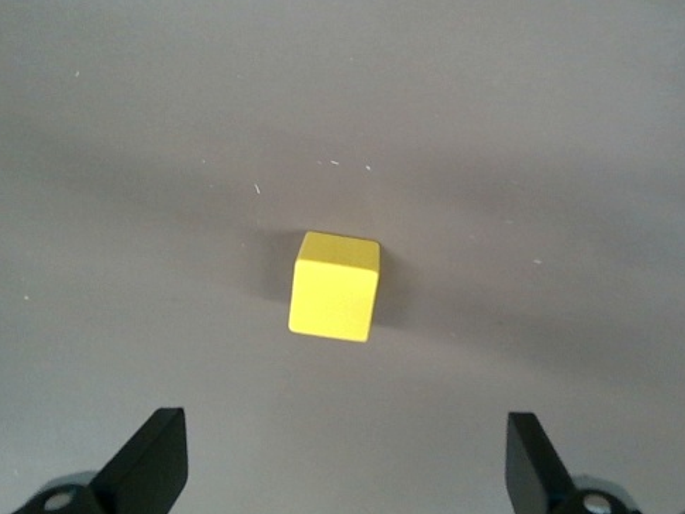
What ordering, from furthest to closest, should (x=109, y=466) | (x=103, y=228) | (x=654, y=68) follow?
(x=103, y=228) → (x=654, y=68) → (x=109, y=466)

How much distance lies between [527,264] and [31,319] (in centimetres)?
35.8

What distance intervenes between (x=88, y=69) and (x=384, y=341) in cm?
26.2

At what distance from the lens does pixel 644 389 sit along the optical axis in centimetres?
39.2

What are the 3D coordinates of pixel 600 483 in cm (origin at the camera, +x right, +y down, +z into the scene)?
(20.7, 18.2, 43.0)

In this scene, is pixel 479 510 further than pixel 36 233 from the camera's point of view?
Yes

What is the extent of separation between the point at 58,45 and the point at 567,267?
0.352 m

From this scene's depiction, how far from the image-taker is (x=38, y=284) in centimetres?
40.6

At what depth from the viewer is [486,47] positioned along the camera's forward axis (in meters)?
0.310

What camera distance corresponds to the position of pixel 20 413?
45.6cm

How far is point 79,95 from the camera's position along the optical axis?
0.348 meters

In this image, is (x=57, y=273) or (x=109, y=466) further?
(x=57, y=273)

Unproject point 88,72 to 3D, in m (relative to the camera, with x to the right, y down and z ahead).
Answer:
(-0.156, -0.114, 0.342)

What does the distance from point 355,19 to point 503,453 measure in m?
0.338

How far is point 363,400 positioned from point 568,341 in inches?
6.19

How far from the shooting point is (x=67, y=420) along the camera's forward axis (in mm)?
455

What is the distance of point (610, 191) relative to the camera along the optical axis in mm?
336

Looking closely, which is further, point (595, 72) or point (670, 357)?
point (670, 357)

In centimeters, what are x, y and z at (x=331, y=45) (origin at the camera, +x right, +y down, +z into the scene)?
(-0.7, -12.6, 32.0)

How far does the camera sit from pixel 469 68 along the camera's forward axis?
31.6cm

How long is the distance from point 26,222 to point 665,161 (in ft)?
1.394

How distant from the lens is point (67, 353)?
429mm

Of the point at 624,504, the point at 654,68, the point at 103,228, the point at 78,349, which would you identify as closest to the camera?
the point at 624,504
